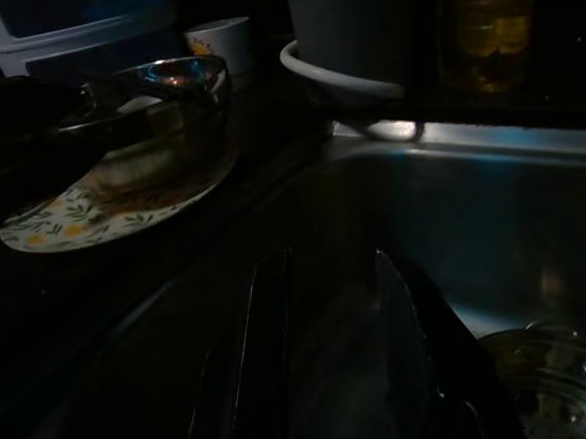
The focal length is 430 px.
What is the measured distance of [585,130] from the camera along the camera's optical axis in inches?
12.56

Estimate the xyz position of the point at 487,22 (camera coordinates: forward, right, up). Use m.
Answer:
(0.365, 0.169, 0.171)

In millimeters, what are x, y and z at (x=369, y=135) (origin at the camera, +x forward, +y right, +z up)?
(417, 75, 83)

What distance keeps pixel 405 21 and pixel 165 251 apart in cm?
28.3

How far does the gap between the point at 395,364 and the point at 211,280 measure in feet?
0.82

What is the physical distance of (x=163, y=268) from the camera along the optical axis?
0.969 feet

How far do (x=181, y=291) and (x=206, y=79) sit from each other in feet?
0.50

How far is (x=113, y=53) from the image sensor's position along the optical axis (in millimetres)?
482

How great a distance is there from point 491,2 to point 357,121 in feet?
0.50

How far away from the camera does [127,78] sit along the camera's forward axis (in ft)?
1.14

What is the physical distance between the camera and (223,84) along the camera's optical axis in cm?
31.6

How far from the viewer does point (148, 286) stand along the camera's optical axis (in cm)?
28.6

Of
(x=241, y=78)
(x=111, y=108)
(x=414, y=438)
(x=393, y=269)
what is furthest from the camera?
(x=241, y=78)

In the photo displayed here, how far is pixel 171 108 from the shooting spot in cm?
28.5

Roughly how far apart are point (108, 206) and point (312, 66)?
0.672 ft

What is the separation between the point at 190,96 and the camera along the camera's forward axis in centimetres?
29.1

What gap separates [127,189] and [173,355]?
0.398 ft

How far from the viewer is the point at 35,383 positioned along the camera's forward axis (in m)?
0.23

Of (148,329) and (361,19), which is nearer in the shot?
(148,329)

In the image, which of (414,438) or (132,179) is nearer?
(414,438)

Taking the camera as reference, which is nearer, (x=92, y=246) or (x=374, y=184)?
(x=92, y=246)

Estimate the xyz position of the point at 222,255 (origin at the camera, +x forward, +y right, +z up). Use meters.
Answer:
(0.330, -0.054, -0.027)

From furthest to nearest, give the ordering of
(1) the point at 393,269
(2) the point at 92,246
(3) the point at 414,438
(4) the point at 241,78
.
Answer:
(4) the point at 241,78 → (2) the point at 92,246 → (1) the point at 393,269 → (3) the point at 414,438
